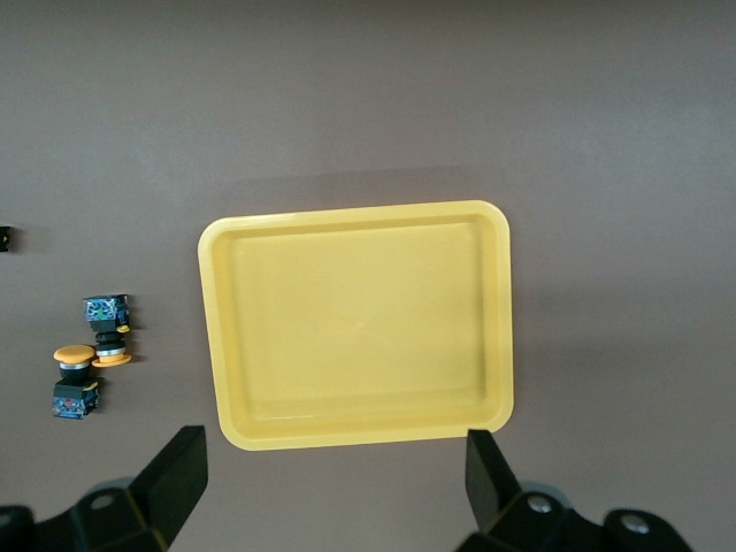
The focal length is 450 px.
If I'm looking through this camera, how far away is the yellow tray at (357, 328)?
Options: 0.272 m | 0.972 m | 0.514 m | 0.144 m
0.514 m
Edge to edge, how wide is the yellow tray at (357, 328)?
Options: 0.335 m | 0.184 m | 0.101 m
0.335 m
